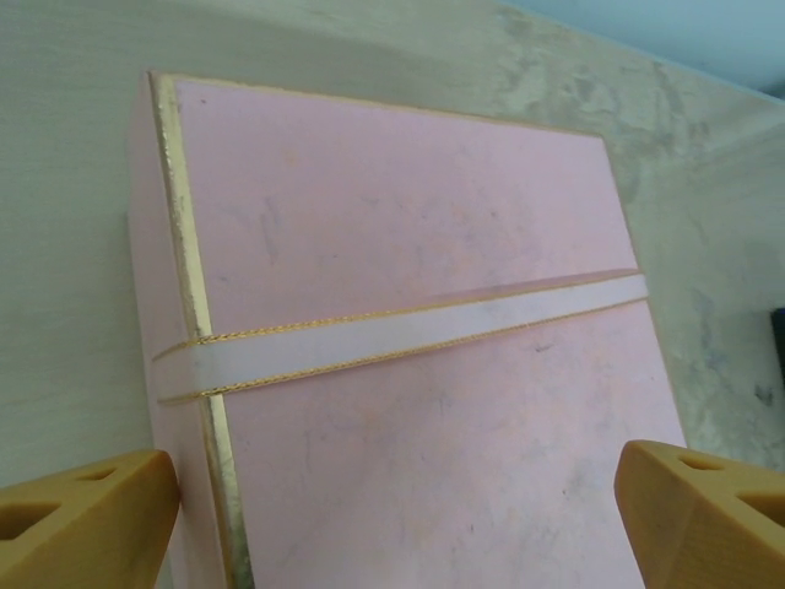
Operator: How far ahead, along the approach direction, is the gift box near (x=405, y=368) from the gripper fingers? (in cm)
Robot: Around 1.4 cm.
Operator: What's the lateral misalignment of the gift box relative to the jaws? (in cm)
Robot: Right: 0.3 cm.
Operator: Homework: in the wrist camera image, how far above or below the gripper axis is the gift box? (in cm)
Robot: Up: 1.3 cm.
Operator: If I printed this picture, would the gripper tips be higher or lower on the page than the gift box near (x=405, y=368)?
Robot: Lower.
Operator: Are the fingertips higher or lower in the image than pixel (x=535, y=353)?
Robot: Lower.
